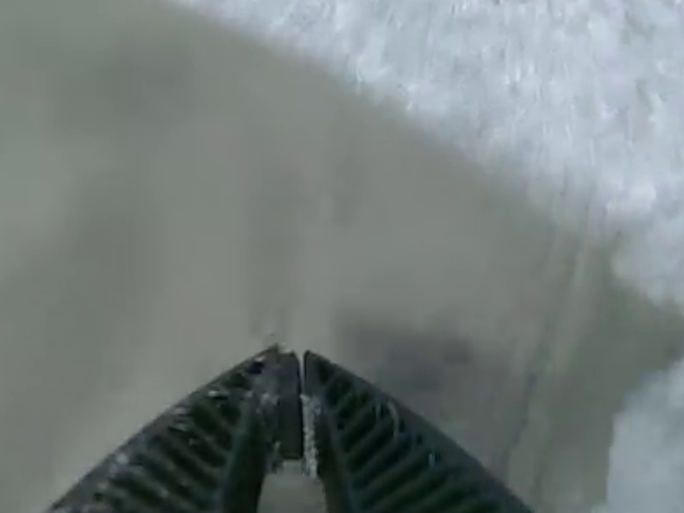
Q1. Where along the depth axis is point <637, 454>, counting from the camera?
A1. That's 17.2 centimeters.

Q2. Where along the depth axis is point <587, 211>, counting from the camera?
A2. That's 16.3 centimeters.

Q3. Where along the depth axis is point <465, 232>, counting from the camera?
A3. That's 16.2 centimeters.

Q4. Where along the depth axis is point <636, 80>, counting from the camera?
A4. That's 15.8 centimeters.

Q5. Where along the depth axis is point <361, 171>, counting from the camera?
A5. That's 16.0 centimeters.

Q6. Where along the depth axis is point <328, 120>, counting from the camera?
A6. That's 15.8 centimeters.

